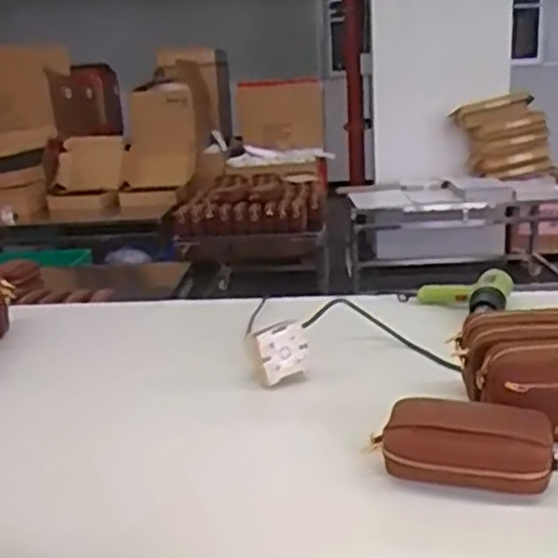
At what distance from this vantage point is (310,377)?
3.694 ft

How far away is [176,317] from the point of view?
1.480 m

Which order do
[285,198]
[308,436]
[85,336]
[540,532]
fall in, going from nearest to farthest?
[540,532] < [308,436] < [85,336] < [285,198]

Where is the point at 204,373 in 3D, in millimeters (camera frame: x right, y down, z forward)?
(-124, 158, 1192)

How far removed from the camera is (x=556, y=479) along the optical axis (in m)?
0.818

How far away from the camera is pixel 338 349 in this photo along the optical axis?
1.146 meters

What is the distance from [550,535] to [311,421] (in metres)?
0.363

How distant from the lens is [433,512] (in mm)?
809

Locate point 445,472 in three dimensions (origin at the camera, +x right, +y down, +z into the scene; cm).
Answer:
(19.3, 22.5, 83.2)

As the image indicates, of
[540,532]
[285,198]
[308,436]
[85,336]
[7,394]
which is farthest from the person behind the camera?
[285,198]

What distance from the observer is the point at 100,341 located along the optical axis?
52.98 inches

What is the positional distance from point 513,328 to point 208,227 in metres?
2.074

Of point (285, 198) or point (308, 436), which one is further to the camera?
point (285, 198)

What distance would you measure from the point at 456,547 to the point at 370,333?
45.1 cm

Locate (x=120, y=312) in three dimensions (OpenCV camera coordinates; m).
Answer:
(-0.339, 0.071, 1.529)

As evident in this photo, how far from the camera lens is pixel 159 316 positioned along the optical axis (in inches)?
58.15

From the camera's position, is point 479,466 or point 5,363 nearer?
point 479,466

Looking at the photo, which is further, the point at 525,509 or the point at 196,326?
the point at 196,326

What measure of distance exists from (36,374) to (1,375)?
0.196ft

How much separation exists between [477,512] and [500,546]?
0.046 metres

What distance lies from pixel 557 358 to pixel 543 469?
14.5cm

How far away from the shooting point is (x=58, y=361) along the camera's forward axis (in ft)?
4.244

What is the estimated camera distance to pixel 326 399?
1.050 metres
